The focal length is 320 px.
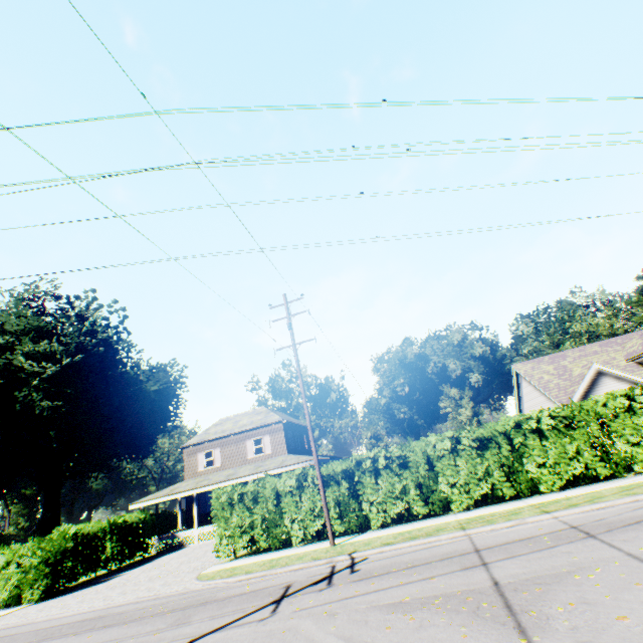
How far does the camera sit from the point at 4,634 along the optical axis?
1187 centimetres

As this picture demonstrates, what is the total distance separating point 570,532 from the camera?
847 cm

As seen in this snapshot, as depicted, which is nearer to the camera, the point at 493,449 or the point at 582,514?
the point at 582,514

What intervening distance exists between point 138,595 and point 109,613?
1725 millimetres

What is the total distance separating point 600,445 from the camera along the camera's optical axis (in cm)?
1336

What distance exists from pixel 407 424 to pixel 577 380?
131 ft

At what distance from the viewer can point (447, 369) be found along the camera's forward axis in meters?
67.3

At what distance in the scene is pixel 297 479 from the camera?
15.9 metres

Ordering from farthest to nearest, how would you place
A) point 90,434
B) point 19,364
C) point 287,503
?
point 90,434, point 19,364, point 287,503

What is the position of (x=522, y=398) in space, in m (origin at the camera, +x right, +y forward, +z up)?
(18.86, 30.09, -7.19)

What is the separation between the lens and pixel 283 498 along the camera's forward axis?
613 inches

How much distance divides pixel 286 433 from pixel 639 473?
2372cm

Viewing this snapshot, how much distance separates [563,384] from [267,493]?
75.9ft

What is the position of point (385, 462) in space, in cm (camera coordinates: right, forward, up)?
(300, 1514, -665)

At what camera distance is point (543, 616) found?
510cm

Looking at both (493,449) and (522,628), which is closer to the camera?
(522,628)

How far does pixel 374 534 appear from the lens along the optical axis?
13211 millimetres

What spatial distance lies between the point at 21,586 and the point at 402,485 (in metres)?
20.0

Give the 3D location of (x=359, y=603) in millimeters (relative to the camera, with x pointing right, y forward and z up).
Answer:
(848, 7234, -6341)

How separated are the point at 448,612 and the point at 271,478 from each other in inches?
461

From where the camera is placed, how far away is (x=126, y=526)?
2328 centimetres

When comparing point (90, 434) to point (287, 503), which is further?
point (90, 434)

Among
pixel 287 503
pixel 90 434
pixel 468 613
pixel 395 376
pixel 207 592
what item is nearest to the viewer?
pixel 468 613
